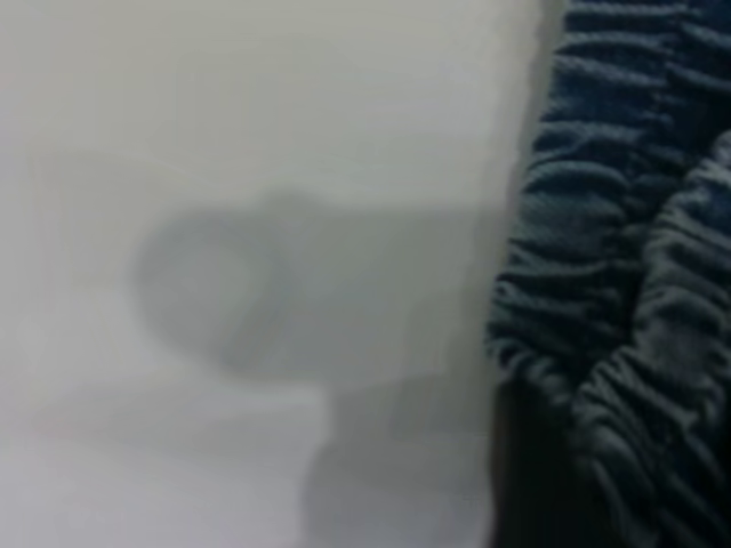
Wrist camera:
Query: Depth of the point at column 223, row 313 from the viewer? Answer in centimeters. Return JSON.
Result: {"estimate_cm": 11.6}
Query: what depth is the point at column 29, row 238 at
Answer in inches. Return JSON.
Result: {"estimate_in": 4.4}
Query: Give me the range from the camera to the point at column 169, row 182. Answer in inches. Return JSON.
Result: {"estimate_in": 4.6}
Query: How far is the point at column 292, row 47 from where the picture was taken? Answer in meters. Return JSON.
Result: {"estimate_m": 0.116}
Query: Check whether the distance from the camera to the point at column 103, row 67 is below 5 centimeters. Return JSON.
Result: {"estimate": false}
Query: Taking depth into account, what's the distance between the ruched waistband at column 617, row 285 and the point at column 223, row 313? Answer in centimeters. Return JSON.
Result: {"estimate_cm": 6.7}
